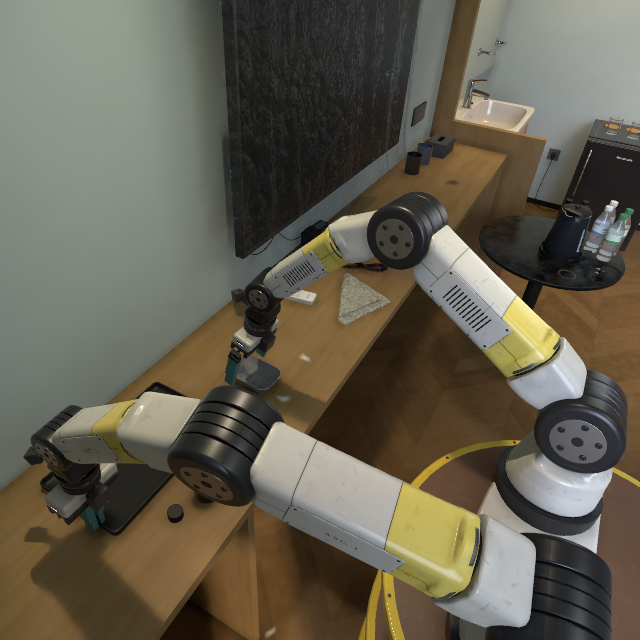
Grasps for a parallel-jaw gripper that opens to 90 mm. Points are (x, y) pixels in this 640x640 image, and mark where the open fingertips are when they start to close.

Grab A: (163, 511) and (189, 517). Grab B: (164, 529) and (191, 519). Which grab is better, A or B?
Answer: A

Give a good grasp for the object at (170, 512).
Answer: [[162, 520], [189, 510]]

